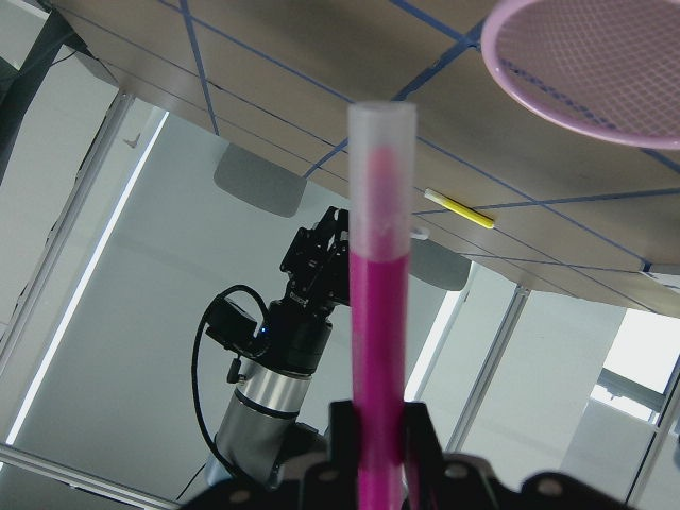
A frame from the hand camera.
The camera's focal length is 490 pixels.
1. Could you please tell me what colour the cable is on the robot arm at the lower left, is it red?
It isn't red; it's black.
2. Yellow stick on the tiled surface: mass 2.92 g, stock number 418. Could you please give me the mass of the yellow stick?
2.92 g
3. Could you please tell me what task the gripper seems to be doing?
Holding or moving a marker
4. Could you estimate how far the pink pen at (378,275) is from the camera?
12.9 cm.
5. Range to point (472,248)?
121.7 cm.
6. Please report the distance between the lens and point (109,145).
118.6 cm.
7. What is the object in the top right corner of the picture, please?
A pink mesh basket
